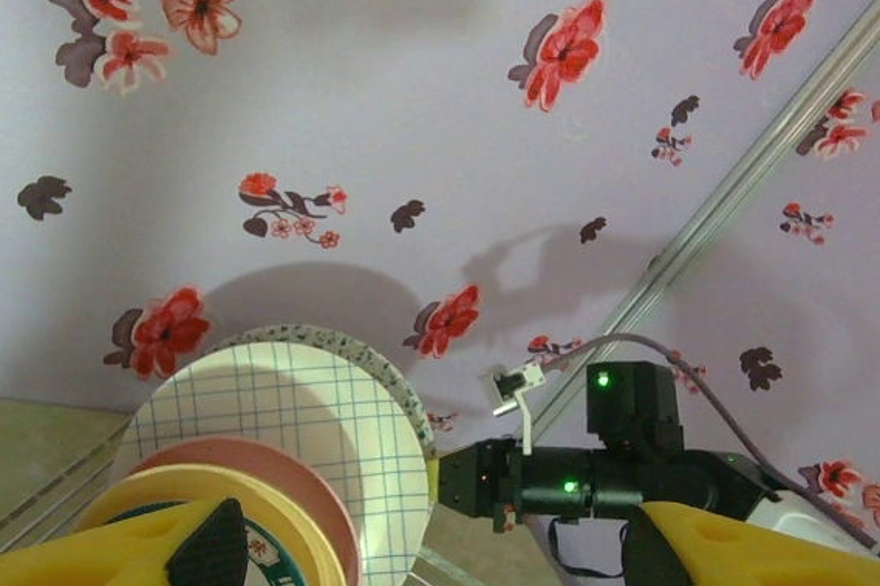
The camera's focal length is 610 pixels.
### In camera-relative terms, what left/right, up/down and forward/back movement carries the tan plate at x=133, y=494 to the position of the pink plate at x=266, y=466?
Right: 8.2 centimeters, up: 1.4 centimeters, forward: 1.9 centimeters

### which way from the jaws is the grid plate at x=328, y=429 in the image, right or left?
Left

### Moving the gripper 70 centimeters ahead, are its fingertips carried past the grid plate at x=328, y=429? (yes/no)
Yes

